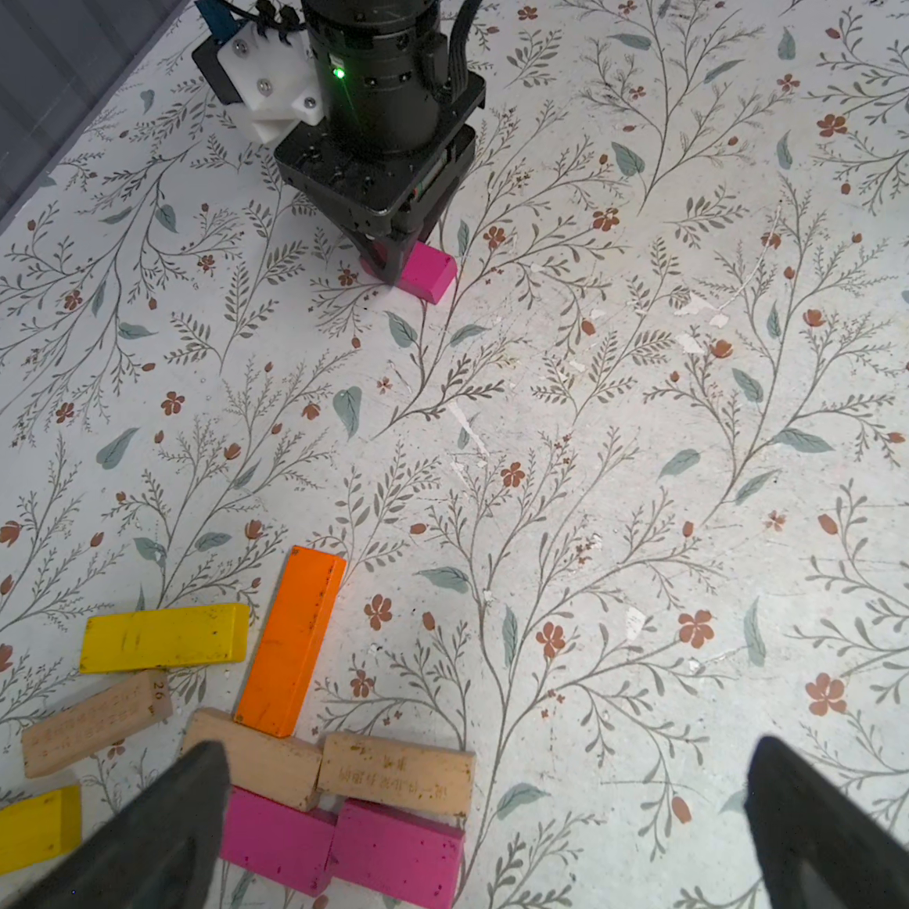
sideways move to the tan block near (261, 758) - Left by 11.0 centimetres.
the orange block near (292, 643) lateral displacement relative to the gripper - Left by 10.1 centimetres.
the orange block near (292, 643) approach depth from the fingertips - 14.7 centimetres.
forward reach from fingertips to the tan block near (261, 758) - 11.1 centimetres.
